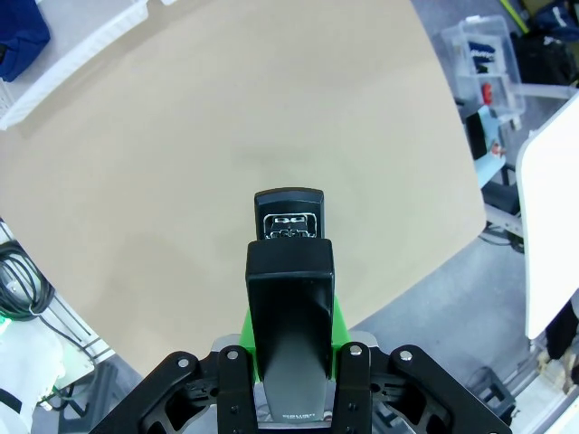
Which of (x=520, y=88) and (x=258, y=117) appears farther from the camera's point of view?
(x=520, y=88)

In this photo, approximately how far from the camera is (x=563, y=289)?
67.3cm

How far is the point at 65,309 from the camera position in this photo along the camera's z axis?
48.5 cm

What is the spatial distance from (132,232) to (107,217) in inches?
1.42

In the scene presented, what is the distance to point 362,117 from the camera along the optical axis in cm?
37.8

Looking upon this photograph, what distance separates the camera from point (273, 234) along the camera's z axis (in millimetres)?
138

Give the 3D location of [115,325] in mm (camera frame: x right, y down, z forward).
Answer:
(-237, 139, 388)

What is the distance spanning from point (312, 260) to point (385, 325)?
181.1 cm

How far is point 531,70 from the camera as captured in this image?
122.2 cm

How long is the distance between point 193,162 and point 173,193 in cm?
4.3

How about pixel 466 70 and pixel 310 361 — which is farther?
pixel 466 70

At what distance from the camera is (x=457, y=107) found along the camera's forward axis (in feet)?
3.799

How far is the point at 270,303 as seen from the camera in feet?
0.301

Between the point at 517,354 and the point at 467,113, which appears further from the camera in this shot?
the point at 517,354

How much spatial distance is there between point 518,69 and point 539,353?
2.884 m

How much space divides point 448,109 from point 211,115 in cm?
31.5

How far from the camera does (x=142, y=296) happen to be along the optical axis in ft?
1.262

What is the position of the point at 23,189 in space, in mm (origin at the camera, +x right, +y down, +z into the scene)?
(-320, -41, 301)

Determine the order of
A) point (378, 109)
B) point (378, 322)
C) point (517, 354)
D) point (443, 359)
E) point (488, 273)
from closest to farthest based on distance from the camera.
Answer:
point (378, 109)
point (378, 322)
point (488, 273)
point (443, 359)
point (517, 354)

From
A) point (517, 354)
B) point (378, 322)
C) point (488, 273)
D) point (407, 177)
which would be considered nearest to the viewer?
point (407, 177)

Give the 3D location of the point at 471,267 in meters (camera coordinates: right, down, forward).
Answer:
(1.103, 0.264, 1.772)

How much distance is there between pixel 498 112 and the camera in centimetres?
139.7

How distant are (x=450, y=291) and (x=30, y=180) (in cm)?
201.0
